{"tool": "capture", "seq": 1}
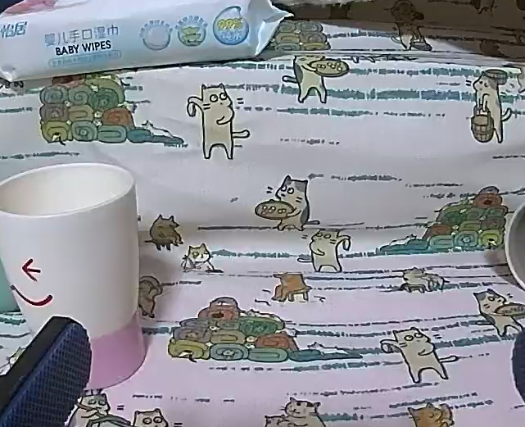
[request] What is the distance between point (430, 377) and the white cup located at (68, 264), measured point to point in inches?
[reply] The distance is about 8 inches.
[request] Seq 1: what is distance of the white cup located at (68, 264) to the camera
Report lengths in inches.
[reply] 9 inches from the camera.
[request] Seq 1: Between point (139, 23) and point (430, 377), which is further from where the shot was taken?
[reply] The more distant is point (139, 23).
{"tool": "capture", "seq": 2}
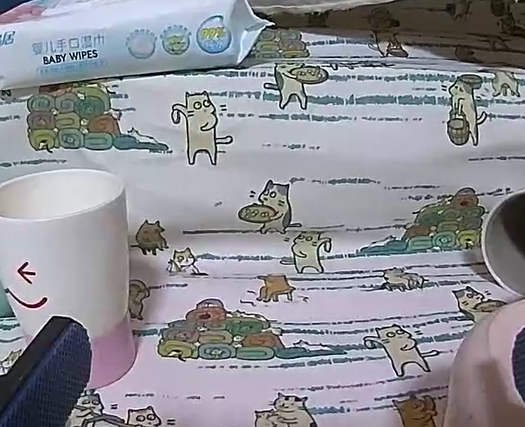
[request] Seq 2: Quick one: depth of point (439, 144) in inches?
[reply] 14 inches.
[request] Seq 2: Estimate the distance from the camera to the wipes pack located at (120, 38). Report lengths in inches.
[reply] 13 inches.
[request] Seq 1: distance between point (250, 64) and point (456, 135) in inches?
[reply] It comes to 6 inches.
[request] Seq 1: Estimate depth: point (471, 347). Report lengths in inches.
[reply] 11 inches or so.
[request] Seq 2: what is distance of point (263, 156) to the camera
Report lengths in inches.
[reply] Somewhere near 14 inches.
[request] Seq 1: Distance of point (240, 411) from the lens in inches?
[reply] It's roughly 9 inches from the lens.
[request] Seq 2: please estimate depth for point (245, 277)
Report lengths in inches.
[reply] Approximately 15 inches.
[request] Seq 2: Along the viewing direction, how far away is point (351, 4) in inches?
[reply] Close to 16 inches.
